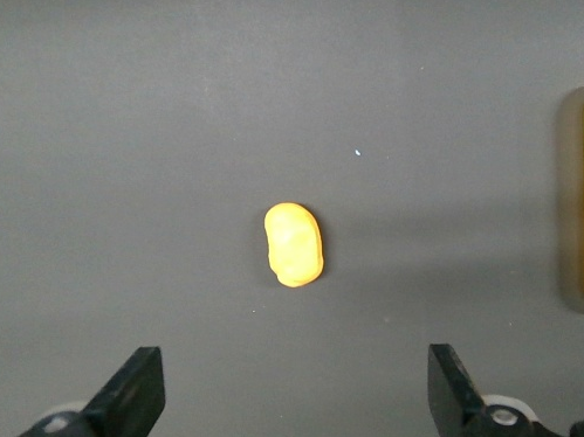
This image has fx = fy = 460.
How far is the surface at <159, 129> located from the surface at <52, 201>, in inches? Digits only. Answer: 6.1
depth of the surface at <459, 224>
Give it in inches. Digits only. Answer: 19.6
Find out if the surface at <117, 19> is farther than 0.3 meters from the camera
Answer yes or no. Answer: yes
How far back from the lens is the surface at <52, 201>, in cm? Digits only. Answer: 54.2
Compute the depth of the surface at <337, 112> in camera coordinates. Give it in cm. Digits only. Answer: 49.1
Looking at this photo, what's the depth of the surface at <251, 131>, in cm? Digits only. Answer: 50.4
